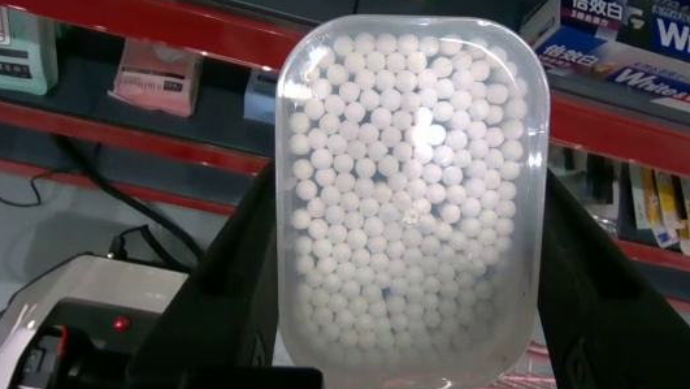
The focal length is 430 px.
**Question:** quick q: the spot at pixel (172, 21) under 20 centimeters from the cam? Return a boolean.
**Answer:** False

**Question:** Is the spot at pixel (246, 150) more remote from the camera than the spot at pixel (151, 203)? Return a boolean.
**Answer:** False

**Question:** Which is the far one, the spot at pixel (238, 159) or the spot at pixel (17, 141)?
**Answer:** spot at pixel (17, 141)

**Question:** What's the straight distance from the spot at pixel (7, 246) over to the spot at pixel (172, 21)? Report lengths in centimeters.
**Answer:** 112.3

